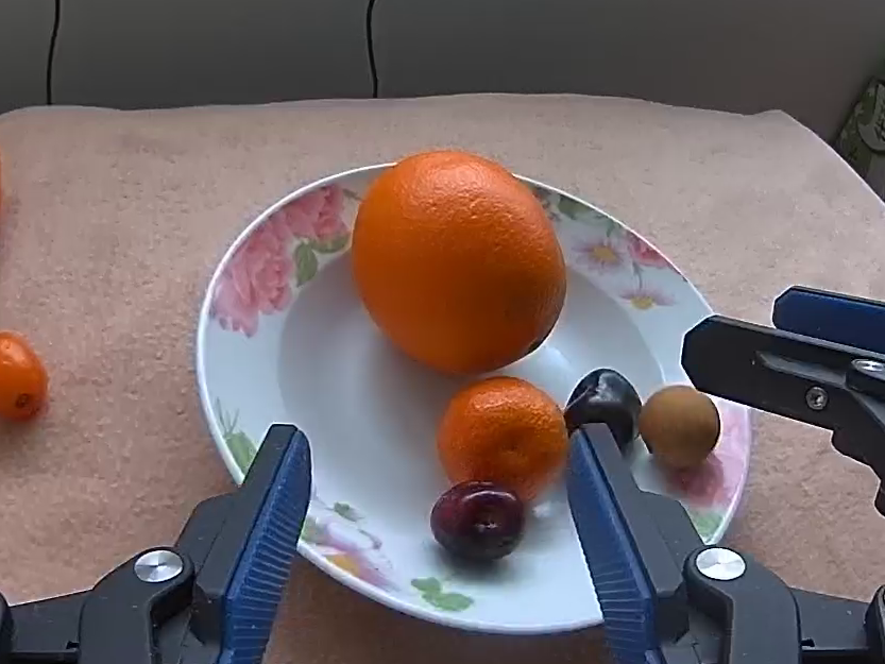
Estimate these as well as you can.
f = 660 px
Q1. If your backpack had only a little room left, which would be easier to squeeze in: the dark cherry at 478,517 or the large orange at 454,249?
A1. the dark cherry

Q2. In top-left-origin pixel coordinates, would checking whether the y of the large orange at 454,249 is below the y of the small orange fruit at 501,426 numerically return true?
A2. yes

Q3. Which would use up more space in a suitcase: the large orange at 454,249 or the dark cherry at 478,517?
A3. the large orange

